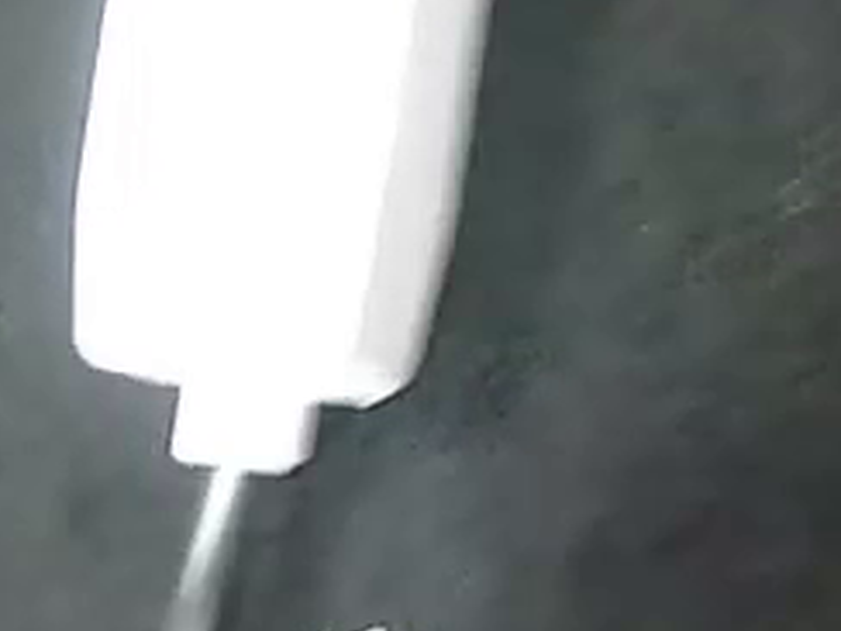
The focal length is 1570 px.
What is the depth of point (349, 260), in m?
0.138
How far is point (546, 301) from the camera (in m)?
0.149
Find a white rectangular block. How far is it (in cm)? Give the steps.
Location: (270, 94)
Edges: (74, 257), (432, 311)
Size in the image = sqrt((432 - 74)^2 + (311 - 257)^2) = 362 px
Actual size ≈ 3.4 cm
Depth = focal length * actual size / size in the image = 1570 * 3.4 / 362 = 14.7 cm
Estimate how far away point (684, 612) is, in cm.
14.2
